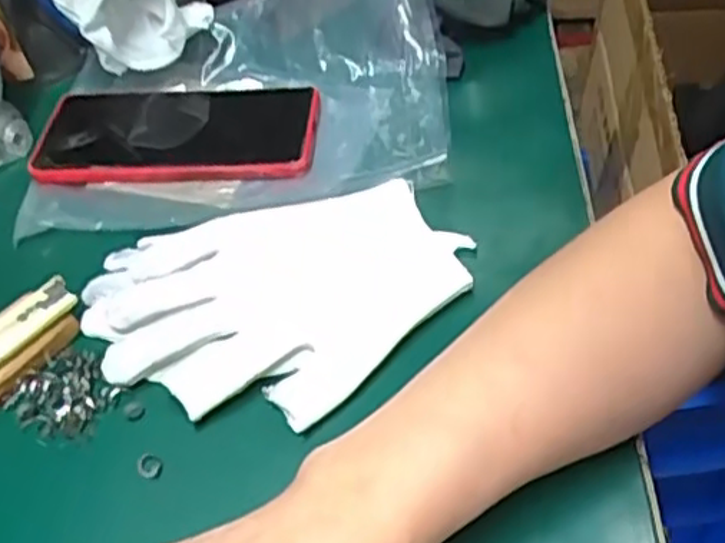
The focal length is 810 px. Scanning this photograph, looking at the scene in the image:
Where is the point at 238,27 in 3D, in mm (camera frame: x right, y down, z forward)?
(-80, -159, 537)

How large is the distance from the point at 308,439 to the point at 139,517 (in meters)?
0.076

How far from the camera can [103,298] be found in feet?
1.353

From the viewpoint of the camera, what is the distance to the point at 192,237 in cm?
42.2

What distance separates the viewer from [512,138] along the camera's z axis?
0.562 meters

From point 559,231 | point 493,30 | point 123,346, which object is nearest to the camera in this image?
point 123,346

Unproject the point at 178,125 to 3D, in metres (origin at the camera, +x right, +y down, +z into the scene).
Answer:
(-0.124, -0.099, 0.562)

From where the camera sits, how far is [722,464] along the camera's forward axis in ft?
2.192

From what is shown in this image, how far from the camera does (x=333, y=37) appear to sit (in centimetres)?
52.5

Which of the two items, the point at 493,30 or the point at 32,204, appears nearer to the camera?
the point at 32,204

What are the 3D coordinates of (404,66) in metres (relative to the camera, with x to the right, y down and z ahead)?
(0.027, -0.129, 0.514)

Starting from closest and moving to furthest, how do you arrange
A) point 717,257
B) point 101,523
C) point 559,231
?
point 717,257 → point 101,523 → point 559,231

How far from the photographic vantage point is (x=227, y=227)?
16.55 inches

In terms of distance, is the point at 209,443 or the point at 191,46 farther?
the point at 191,46

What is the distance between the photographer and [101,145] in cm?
61.6

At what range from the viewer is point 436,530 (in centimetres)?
27.3

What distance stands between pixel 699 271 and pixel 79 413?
10.74 inches

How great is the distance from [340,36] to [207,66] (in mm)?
92

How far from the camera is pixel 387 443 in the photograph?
0.923 feet

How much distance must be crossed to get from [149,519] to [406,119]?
10.73 inches

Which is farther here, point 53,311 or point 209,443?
point 53,311

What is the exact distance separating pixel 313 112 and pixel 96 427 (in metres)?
0.227

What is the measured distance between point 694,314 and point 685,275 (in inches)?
0.59
